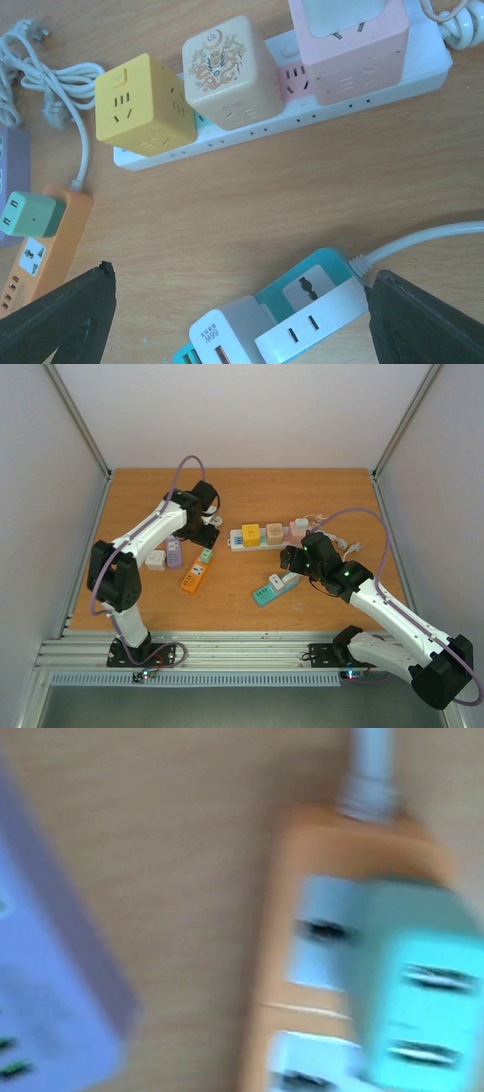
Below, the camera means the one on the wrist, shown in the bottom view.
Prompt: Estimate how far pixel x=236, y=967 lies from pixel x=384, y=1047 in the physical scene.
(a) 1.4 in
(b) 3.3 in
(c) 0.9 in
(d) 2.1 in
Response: (b)

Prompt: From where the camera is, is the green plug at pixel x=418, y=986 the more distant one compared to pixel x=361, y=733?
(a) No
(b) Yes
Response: (a)

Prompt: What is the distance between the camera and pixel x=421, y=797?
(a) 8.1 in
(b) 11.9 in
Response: (a)

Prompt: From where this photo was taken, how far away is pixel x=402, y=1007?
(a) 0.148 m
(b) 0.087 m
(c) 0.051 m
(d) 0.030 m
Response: (a)

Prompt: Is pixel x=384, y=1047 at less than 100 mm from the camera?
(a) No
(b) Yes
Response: (a)

